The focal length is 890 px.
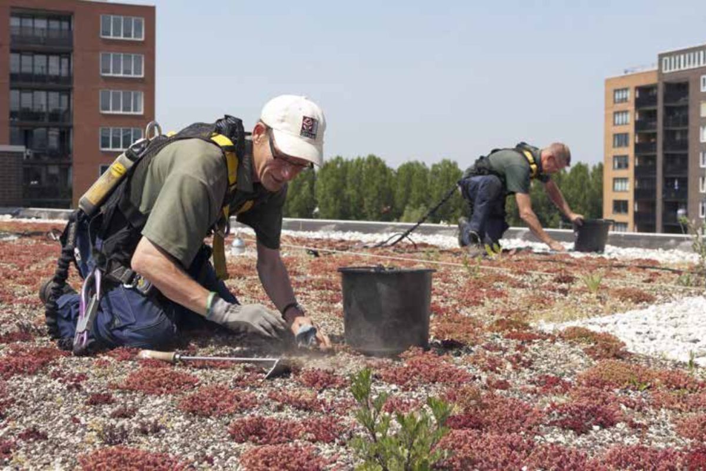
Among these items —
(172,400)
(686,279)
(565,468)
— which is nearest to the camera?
(565,468)

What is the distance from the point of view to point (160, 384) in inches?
208

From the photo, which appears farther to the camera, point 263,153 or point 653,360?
point 653,360

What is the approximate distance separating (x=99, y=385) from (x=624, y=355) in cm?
387

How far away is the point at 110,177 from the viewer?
19.6 ft

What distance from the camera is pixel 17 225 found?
902 inches

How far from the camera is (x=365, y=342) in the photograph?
20.8 ft

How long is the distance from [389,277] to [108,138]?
71.7 meters

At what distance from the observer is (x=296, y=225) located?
2592cm

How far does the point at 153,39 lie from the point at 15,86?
477 inches

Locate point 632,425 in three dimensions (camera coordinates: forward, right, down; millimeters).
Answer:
(4852, 1525, 1040)

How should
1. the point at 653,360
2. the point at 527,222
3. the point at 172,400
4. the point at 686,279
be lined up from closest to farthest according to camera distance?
the point at 172,400
the point at 653,360
the point at 686,279
the point at 527,222

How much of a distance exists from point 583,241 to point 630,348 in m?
9.20

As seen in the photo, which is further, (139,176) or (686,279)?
(686,279)

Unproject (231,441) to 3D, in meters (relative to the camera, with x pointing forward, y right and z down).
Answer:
(4.44, -0.61, 1.03)

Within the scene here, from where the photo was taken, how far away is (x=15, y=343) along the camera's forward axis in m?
6.51

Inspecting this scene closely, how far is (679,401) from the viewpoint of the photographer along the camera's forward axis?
5340 millimetres

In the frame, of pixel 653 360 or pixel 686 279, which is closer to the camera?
pixel 653 360

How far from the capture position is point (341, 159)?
250 ft

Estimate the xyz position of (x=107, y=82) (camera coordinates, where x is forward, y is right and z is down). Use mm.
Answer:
(74125, -20448, -12740)

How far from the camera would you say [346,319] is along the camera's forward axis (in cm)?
645

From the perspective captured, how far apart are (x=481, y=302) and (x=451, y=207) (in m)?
60.6

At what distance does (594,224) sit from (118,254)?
38.2ft
